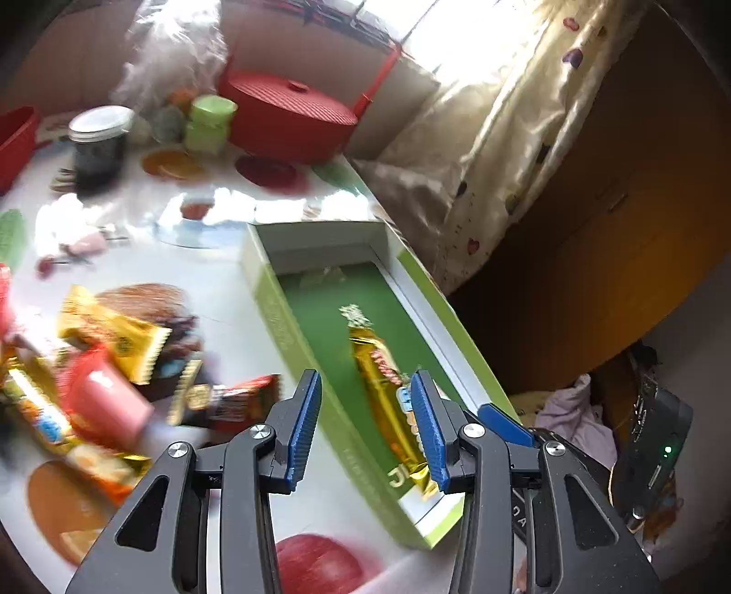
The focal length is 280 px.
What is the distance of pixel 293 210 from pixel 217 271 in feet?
0.391

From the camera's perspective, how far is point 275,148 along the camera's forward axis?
306 millimetres

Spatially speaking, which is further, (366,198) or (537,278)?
(537,278)

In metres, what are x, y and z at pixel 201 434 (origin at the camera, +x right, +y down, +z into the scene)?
(-0.091, 0.071, 0.127)

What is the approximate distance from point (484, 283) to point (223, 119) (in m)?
0.911

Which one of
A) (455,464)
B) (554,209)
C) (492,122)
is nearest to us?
(455,464)

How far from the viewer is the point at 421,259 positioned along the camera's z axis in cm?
61.7

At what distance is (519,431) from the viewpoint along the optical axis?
17.2 centimetres

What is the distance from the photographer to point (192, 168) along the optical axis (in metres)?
0.235

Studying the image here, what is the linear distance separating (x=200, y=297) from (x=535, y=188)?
68.1 cm

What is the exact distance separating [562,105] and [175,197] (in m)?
0.740

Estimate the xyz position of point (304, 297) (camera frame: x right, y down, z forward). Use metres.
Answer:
(-0.046, -0.008, 0.219)

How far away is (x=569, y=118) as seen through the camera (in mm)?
392

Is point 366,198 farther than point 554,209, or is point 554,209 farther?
point 554,209

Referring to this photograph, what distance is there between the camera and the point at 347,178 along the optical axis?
0.382 metres

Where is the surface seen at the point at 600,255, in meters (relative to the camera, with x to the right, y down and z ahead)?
(0.699, -0.154, 0.601)

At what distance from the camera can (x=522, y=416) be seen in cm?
77.1

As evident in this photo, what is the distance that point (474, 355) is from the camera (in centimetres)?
23.9

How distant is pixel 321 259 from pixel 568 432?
0.977 metres

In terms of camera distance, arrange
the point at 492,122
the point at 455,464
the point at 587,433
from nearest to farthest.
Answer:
the point at 455,464 < the point at 492,122 < the point at 587,433

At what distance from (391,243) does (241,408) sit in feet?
0.693

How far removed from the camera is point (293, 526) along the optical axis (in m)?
0.122

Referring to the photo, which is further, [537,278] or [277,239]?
[537,278]
